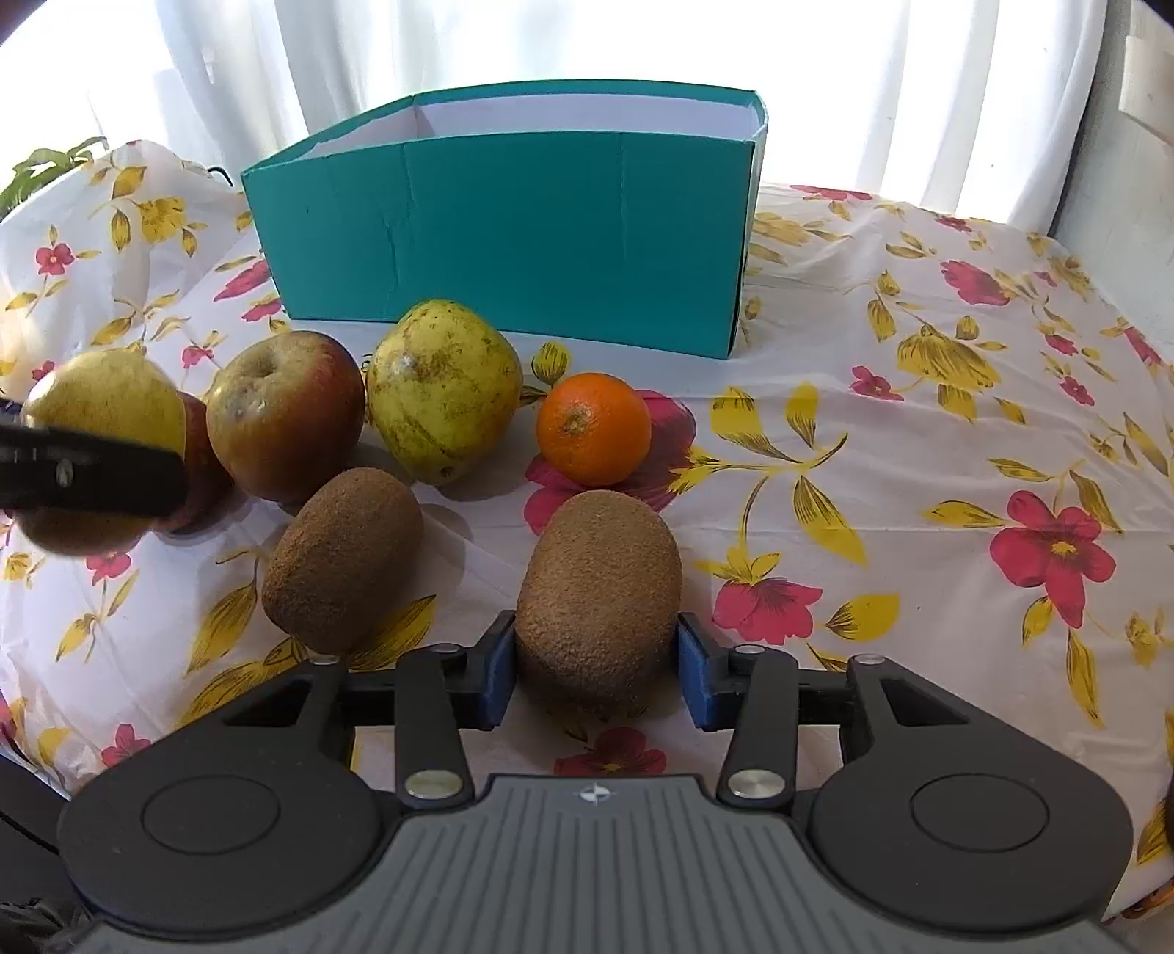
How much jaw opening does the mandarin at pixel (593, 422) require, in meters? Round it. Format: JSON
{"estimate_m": 0.04}

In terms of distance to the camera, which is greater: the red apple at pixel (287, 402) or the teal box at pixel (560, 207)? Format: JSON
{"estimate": "teal box"}

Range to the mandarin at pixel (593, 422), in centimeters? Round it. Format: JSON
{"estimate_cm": 18}

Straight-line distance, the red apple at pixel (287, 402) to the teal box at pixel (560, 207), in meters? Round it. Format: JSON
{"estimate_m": 0.14}

